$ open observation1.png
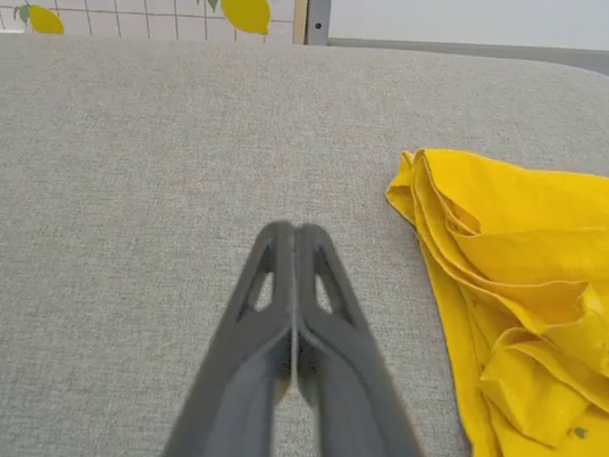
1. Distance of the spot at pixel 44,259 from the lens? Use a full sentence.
The camera depth at the spot at pixel 44,259 is 24.3 centimeters.
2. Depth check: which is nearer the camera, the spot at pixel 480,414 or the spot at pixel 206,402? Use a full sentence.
For the spot at pixel 480,414 versus the spot at pixel 206,402, closer to the camera is the spot at pixel 206,402.
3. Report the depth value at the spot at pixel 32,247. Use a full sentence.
The camera is separated from the spot at pixel 32,247 by 24.7 centimeters.
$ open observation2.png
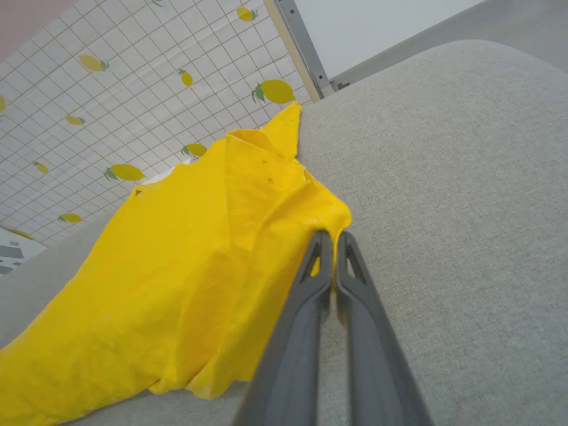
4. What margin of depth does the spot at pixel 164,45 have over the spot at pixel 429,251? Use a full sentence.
The extra depth of the spot at pixel 164,45 over the spot at pixel 429,251 is 57.8 centimeters.
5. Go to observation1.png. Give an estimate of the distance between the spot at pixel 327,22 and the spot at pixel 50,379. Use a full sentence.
The estimated distance from the spot at pixel 50,379 to the spot at pixel 327,22 is 98.9 centimeters.
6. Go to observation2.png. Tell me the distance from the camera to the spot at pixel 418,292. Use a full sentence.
Relative to the camera, the spot at pixel 418,292 sits at a depth of 20.1 centimeters.
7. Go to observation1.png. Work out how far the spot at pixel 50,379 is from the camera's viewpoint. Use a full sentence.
The spot at pixel 50,379 is at a depth of 20.5 centimeters.
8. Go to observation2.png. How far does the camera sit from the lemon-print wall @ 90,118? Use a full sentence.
In camera coordinates, the lemon-print wall @ 90,118 has a depth of 92.1 centimeters.
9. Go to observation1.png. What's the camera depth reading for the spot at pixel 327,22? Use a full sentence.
The spot at pixel 327,22 sits 107.2 centimeters from the camera.
